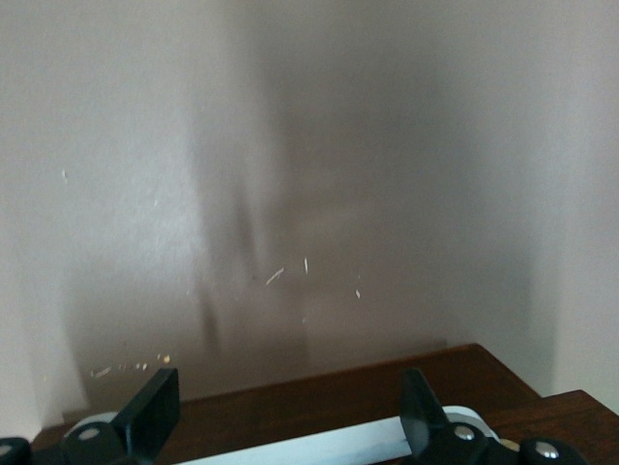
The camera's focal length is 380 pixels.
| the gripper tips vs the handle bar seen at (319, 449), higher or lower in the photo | higher |
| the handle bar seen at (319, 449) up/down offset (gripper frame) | down: 44 mm |
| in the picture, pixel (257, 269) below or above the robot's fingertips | above |
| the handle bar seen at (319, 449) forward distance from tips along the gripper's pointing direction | 15 mm |
